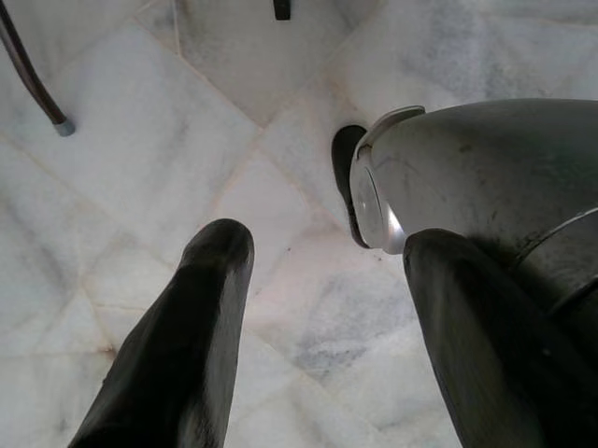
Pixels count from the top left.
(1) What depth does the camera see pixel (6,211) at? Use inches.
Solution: 25.2 inches
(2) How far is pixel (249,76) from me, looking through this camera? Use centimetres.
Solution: 56.5 centimetres
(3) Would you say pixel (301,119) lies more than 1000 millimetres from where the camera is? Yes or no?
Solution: No
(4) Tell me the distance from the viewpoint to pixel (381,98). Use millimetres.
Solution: 564 millimetres
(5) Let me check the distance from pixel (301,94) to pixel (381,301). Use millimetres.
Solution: 358 millimetres
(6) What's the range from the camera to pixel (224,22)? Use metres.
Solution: 0.549 metres
